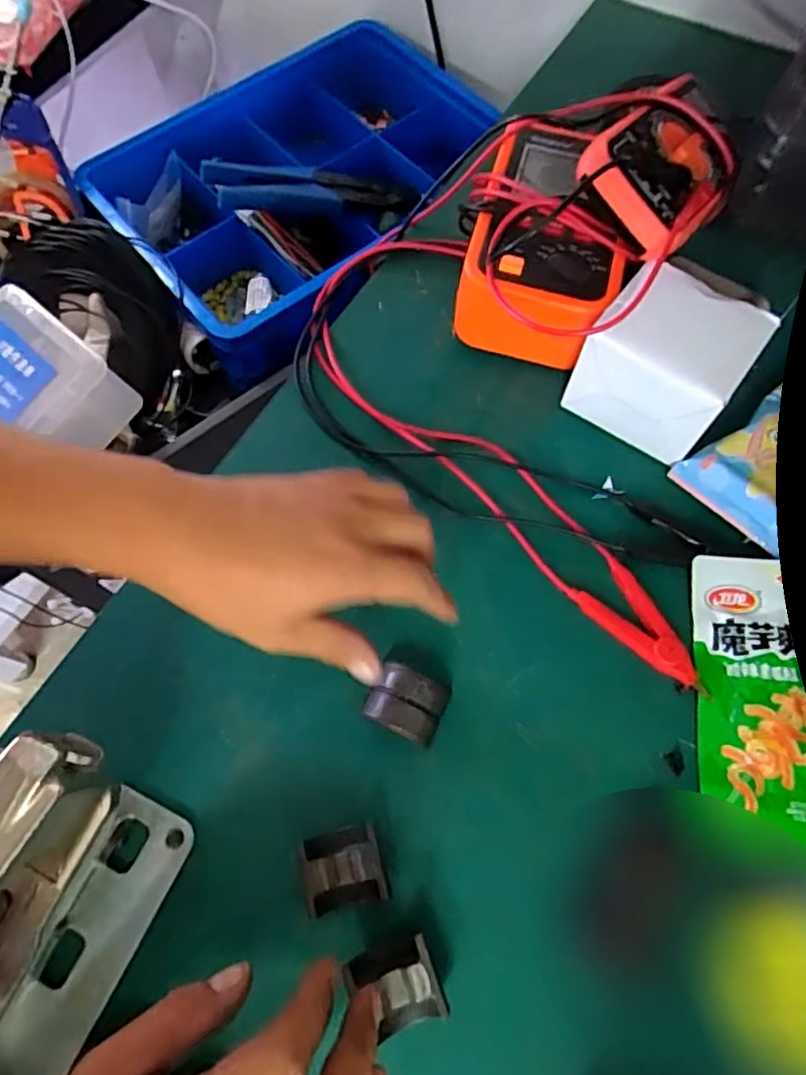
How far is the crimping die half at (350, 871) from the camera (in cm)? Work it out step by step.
Edge pixels: (302, 881), (383, 861)
True size ≈ 4.1 cm
Apparent size = √((383 − 302)² + (881 − 861)²) = 83 px
Focal length ≈ 630 px
Depth = focal length × true size ÷ apparent size = 630 × 4.1 ÷ 83 = 31.1 cm
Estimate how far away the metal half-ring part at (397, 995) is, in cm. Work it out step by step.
Edge pixels: (379, 946), (410, 1026)
True size ≈ 4.0 cm
Apparent size = √((410 − 379)² + (1026 − 946)²) = 86 px
Depth = focal length × true size ÷ apparent size = 630 × 4.0 ÷ 86 = 29.3 cm
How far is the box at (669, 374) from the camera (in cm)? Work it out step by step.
Edge pixels: (721, 277), (614, 437)
True size ≈ 11.9 cm
Apparent size = √((721 − 614)² + (437 − 277)²) = 192 px
Depth = focal length × true size ÷ apparent size = 630 × 11.9 ÷ 192 = 39.0 cm
